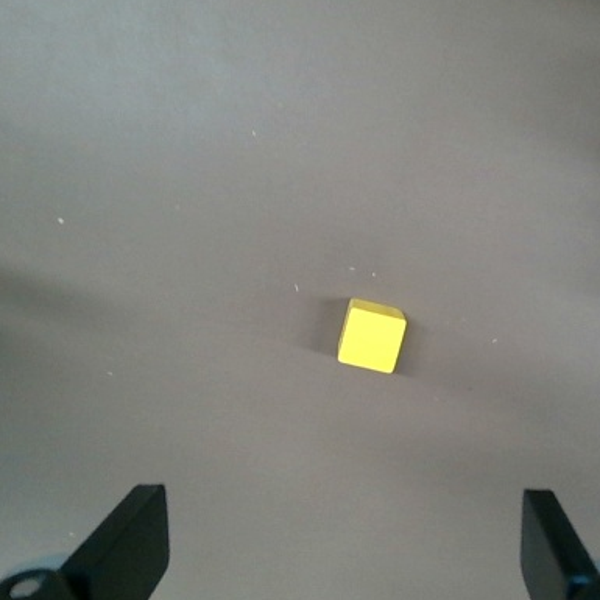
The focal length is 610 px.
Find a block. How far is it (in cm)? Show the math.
Location: (371, 337)
Edges: (364, 368), (381, 304)
Size in the image = √((381 - 364)² + (368 - 304)²) = 66 px
True size ≈ 5.7 cm
Depth = focal length × true size / size in the image = 610 × 5.7 / 66 = 52.7 cm
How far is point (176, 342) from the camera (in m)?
0.56
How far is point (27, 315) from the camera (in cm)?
55.1
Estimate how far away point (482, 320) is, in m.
0.57
